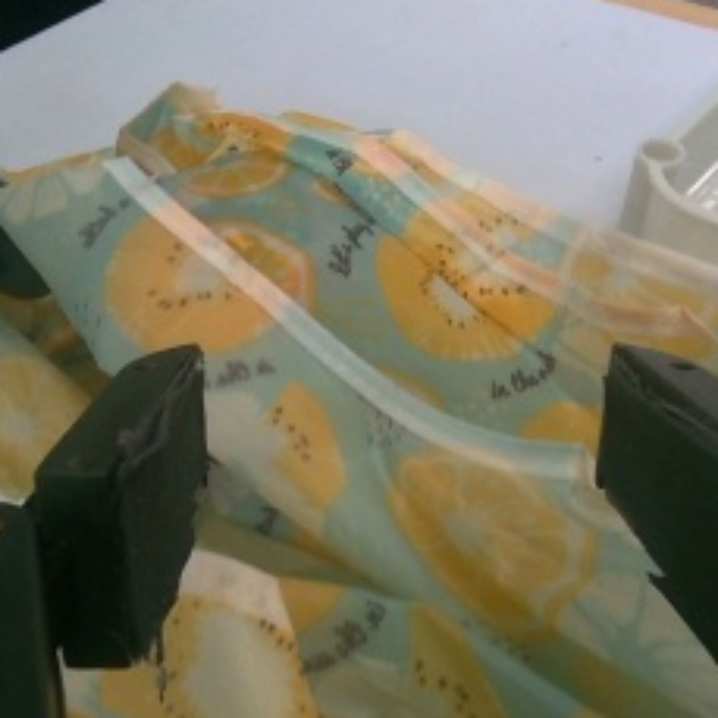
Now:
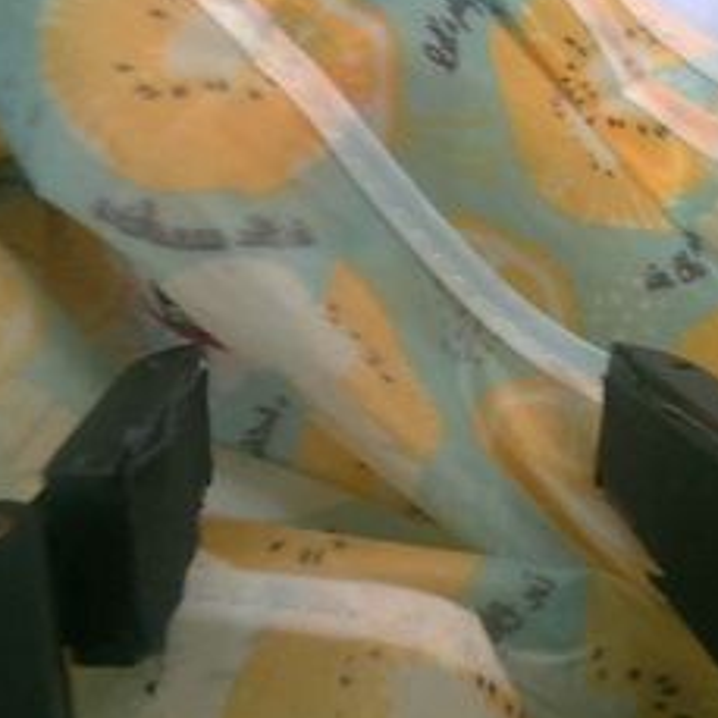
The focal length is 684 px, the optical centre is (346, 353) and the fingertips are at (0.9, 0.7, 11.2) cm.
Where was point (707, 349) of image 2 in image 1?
[542, 435]
